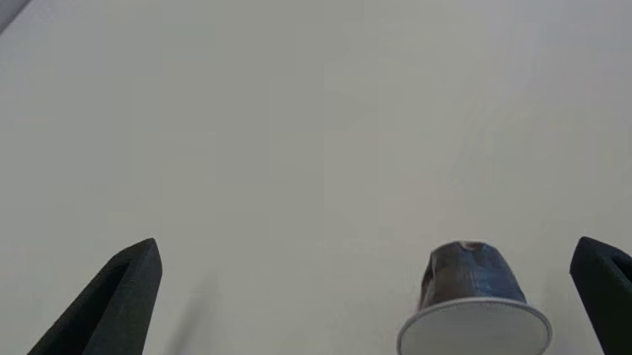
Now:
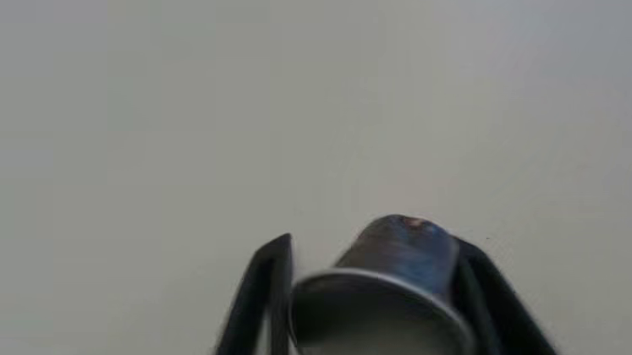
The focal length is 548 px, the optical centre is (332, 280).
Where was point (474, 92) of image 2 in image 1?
[519, 117]
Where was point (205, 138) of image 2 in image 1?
[293, 160]
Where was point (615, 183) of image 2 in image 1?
out of view
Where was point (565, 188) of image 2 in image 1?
[597, 202]
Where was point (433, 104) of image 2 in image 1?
[484, 128]
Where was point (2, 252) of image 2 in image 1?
hidden
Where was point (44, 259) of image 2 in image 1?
[172, 266]
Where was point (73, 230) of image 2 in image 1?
[192, 241]
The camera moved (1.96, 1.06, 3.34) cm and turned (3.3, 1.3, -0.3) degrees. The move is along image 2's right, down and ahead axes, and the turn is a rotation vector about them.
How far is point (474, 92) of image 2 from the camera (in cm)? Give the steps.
Same point in image 1: (519, 117)
Lens distortion: small
Corrected for the turn = (519, 117) rotated by (-3.3, -1.3, 0.3) degrees = (503, 153)
Parallax in y = 153 - 92 = 61 px
Pixels from centre = 153 - 280 = -127 px
Depth = (focal length * move down - pixels from centre * move ahead) / parallax = (548 * 1.06 - (-127) * 3.34) / 61 = (580.88 - (-424.18)) / 61 = 1005.06 / 61 = 16.5 cm
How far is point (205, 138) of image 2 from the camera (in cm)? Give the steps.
Same point in image 1: (293, 160)
Lens distortion: small
Corrected for the turn = (293, 160) rotated by (-3.3, -1.3, 0.3) degrees = (282, 192)
Parallax in x = 282 - 205 = 77 px
Pixels from centre = 282 - 332 = -50 px
Depth = (focal length * move right - pixels from centre * move ahead) / parallax = (548 * 1.96 - (-50) * 3.34) / 77 = (1074.08 - (-167)) / 77 = 1241.08 / 77 = 16.1 cm
